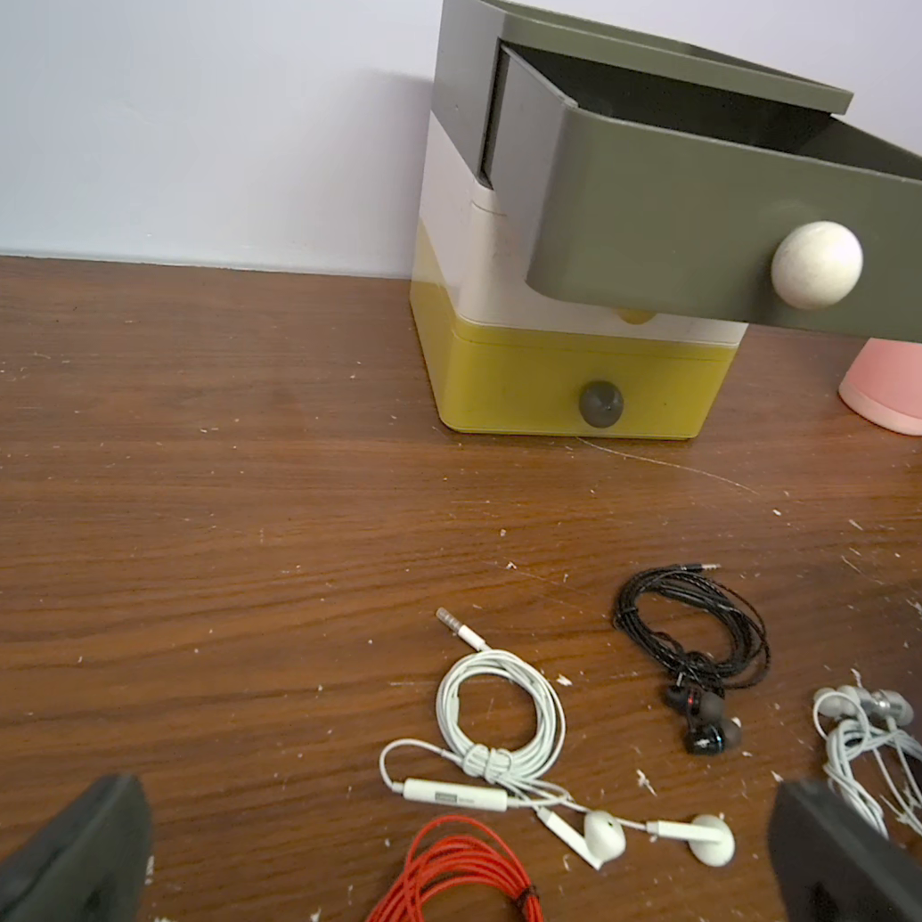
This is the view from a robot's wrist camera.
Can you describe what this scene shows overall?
A small stacked drawer unit stands on a wood-grain surface against a pale wall. In front of it lie several coiled cables and earphones, with part of a pink object at the right. Dark gripper fingers show at the bottom corners.
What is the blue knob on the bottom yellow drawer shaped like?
The knob on the yellow drawer is dark grey rather than blue, and it is rounded like a ball.
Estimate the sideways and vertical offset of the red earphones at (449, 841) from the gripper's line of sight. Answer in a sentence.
I'd say 8 millimetres left and 113 millimetres down.
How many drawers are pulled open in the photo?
One drawer.
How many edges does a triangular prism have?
A triangular prism has nine edges.
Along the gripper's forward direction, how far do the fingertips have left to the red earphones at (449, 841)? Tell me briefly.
Around 63 millimetres forward.
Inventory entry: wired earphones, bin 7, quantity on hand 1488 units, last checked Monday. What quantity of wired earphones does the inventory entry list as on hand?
The entry lists 1488 units on hand.
